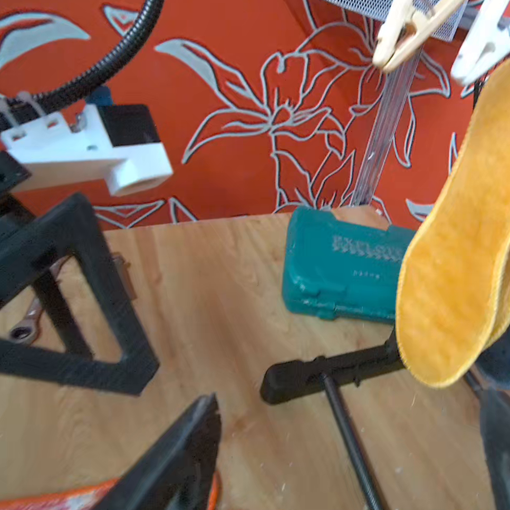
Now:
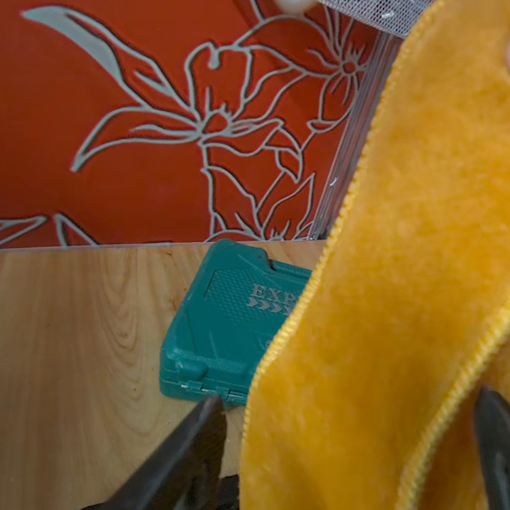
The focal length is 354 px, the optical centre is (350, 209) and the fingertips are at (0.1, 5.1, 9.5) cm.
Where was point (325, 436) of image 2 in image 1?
[453, 264]
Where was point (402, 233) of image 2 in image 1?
[490, 161]
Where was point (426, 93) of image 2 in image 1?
[498, 104]
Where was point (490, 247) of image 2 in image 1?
out of view
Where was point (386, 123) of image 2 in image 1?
[479, 116]
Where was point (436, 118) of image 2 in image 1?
[503, 114]
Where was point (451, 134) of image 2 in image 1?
[509, 119]
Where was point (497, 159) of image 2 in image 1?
out of view
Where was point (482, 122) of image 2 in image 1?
out of view
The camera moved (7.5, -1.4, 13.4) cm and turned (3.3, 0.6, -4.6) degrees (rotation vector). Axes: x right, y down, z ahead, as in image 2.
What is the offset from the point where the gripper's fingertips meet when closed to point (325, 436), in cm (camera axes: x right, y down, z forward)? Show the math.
In image 1: (453, 264)
Lens distortion: small
Without the rotation = (453, 264) rotated by (-3.3, -0.6, 4.6) degrees = (445, 293)
Parallax in y = 293 − 436 = -143 px
Pixels from centre = 293 − 209 = 84 px
Depth = (focal length × move down − pixels from centre × move ahead) ÷ parallax = (354 × (-1.4) − 84 × 13.4) ÷ (-143) = (-495.6 − 1125.6) ÷ (-143) = -1621.2 ÷ (-143) = 11.3 cm
Right of the camera ≈ -0.8 cm
Down from the camera ≈ 6.7 cm
Offset = (right, down, depth) − fingertips = (-0.8, 6.7, 11.3) − (0.1, 5.1, 9.5) = (-0.9, 1.6, 1.8) cm
Between the fingers? no
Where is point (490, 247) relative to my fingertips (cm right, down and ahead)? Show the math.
In image 1: out of view, so can't triangulate
Depth ≈ 8.9 cm
Right of the camera = (x − centre x) × depth ÷ focal length = (490 − 350) × 8.9 ÷ 354 = 3.5 cm
Down from the camera = (y − centre y) × depth ÷ focal length = (247 − 209) × 8.9 ÷ 354 = 1.0 cm
Offset = (right, down, depth) − fingertips = (3.5, 1.0, 8.9) − (0.1, 5.1, 9.5) = (3.4, -4.1, -0.6) cm
Between the fingers? no
